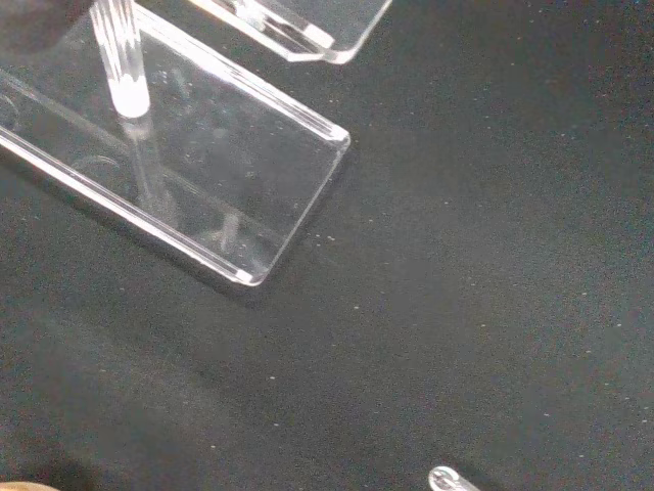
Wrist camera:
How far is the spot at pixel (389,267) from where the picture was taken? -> Maybe 30.5 cm.
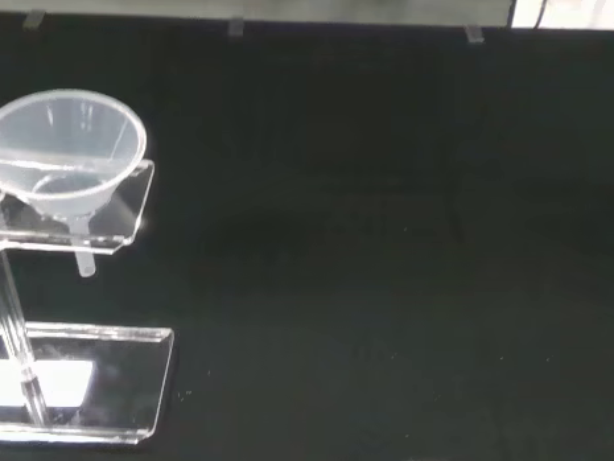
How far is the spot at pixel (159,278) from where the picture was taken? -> Maybe 66.6 cm.
